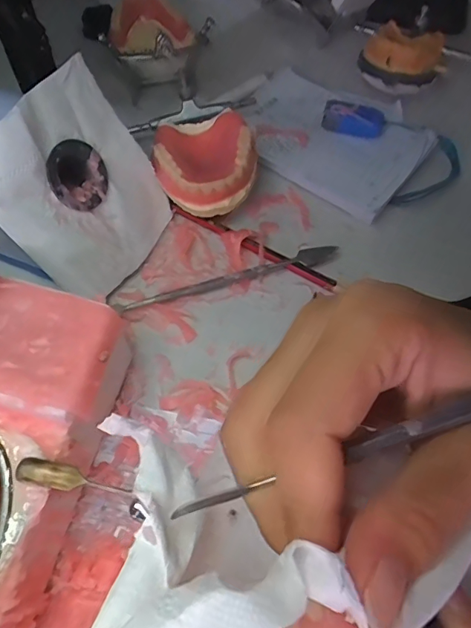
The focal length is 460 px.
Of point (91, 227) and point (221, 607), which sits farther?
point (91, 227)

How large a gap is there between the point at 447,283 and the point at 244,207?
6.31 inches

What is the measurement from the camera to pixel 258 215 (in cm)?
34.0

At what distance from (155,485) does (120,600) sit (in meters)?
0.034

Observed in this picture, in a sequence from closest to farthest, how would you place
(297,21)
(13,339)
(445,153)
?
(13,339), (445,153), (297,21)

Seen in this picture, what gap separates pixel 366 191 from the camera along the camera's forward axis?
0.338 meters

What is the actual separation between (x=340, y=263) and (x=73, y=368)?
7.39 inches

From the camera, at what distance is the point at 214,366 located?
0.279 metres

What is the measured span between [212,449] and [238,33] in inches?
16.62

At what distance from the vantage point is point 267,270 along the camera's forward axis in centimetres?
30.5

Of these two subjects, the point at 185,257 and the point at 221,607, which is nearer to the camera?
the point at 221,607

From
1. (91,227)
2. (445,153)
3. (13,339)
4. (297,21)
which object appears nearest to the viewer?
(13,339)

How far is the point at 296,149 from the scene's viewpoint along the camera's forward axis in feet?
1.188

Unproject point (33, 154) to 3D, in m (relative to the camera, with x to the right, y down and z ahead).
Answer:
(-0.104, -0.082, 0.236)

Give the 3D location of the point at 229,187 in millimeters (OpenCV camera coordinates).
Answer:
(-4, -82, 297)

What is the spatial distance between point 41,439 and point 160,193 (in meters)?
0.184

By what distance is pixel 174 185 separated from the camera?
30.0 cm

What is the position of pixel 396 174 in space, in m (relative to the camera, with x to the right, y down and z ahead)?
(0.120, -0.104, 0.342)

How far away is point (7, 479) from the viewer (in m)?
0.194

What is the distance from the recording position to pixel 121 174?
28.9 centimetres

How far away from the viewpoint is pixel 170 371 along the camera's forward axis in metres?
0.276

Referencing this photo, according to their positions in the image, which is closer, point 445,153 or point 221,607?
point 221,607

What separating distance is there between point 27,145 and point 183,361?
0.144 metres
